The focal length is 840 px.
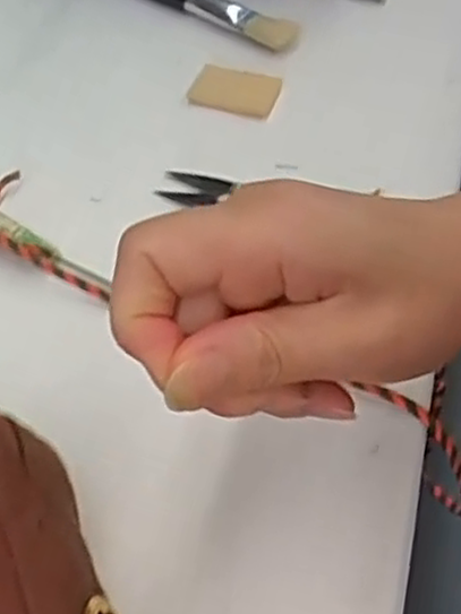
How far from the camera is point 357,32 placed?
530 mm

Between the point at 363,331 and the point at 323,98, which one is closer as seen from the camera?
the point at 363,331

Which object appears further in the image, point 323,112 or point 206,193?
point 323,112

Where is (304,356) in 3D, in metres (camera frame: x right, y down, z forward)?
(0.020, 0.013, 0.225)

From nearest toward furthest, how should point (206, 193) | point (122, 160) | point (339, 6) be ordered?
point (206, 193) < point (339, 6) < point (122, 160)

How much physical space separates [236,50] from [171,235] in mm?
303

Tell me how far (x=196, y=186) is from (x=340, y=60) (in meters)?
0.199

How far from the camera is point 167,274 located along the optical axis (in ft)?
0.724

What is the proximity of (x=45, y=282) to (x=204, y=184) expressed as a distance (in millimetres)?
94

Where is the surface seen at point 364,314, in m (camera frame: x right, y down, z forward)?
(0.035, 0.002, 0.221)

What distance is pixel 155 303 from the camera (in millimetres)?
221

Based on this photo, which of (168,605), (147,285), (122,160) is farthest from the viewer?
(122,160)

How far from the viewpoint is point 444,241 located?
0.760 ft

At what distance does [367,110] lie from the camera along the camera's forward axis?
1.966ft

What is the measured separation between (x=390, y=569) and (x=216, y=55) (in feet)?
1.046

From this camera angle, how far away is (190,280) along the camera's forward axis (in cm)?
22.2

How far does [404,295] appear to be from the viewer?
0.224 meters

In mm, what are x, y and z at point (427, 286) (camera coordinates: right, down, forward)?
(53, -6, 228)

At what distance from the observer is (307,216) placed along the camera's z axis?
214 mm

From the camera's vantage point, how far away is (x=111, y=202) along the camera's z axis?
22.64 inches

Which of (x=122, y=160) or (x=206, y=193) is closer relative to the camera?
(x=206, y=193)

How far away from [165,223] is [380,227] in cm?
5.7

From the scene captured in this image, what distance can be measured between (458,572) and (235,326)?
36.9cm
